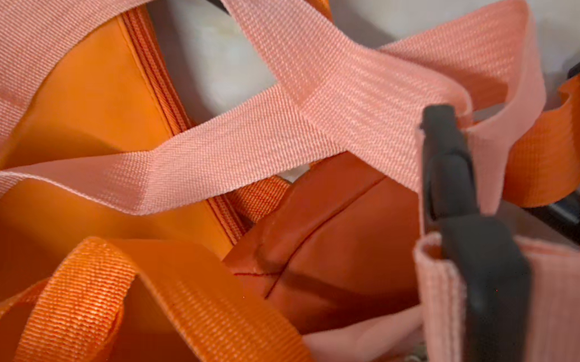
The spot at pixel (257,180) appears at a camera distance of 0.170 m.
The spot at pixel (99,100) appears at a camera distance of 0.194 m.
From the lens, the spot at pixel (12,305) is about 0.149 m away.
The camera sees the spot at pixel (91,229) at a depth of 0.188 m.
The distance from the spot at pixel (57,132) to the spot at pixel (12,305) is 0.079 m.
